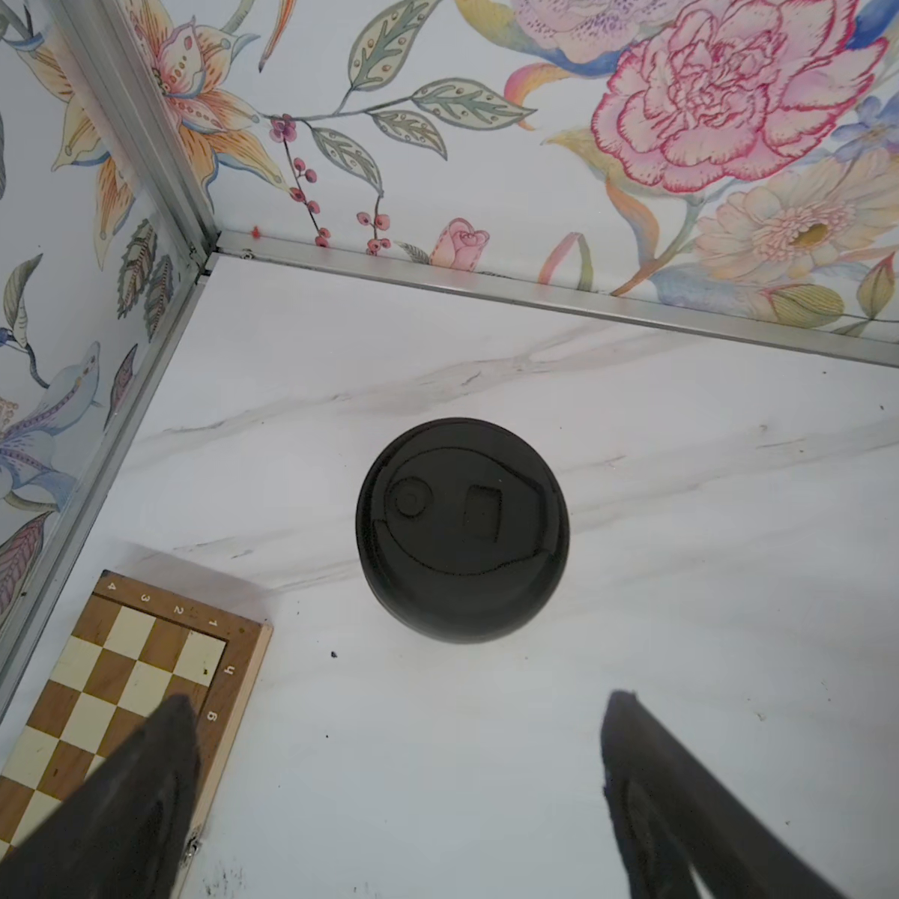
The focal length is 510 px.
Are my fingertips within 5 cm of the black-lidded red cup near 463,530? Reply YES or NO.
NO
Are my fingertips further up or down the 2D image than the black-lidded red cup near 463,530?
down
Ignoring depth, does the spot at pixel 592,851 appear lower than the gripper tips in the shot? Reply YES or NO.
YES
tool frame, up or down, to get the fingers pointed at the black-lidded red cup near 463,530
down
